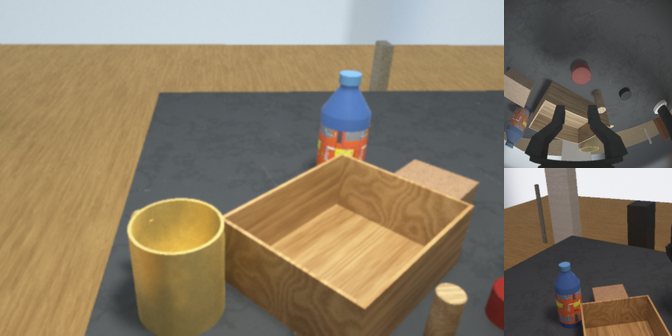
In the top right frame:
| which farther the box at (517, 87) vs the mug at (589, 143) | The mug |
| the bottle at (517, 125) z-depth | 23.0 cm |
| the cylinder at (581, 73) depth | 21.8 cm |
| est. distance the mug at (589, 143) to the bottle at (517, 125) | 29.6 cm |
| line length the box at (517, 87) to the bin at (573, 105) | 17.1 cm |
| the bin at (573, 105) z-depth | 24.6 cm |
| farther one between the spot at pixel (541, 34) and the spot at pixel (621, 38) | The spot at pixel (621, 38) |
